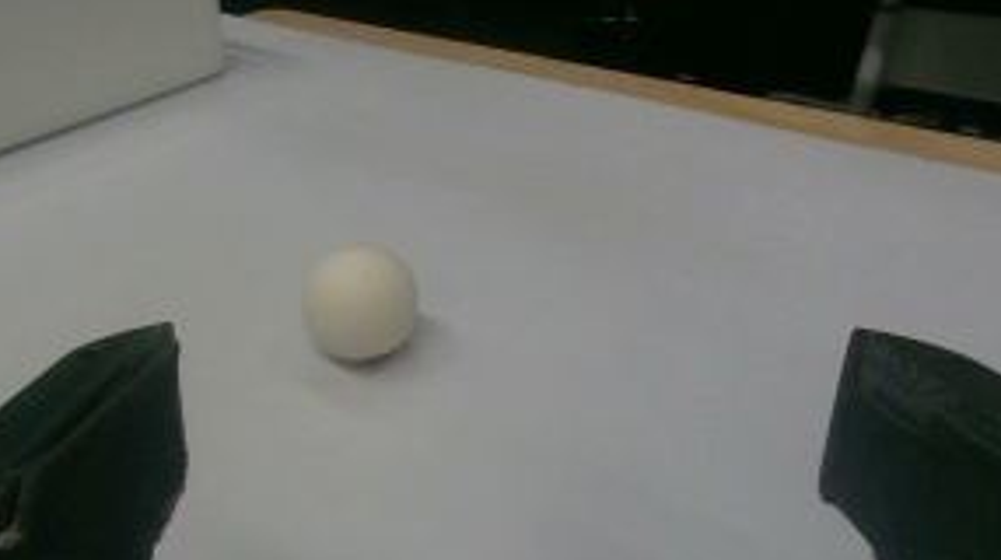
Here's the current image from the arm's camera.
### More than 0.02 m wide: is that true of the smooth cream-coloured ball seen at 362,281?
Yes.

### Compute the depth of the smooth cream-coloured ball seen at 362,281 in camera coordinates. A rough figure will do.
That's 0.25 m.

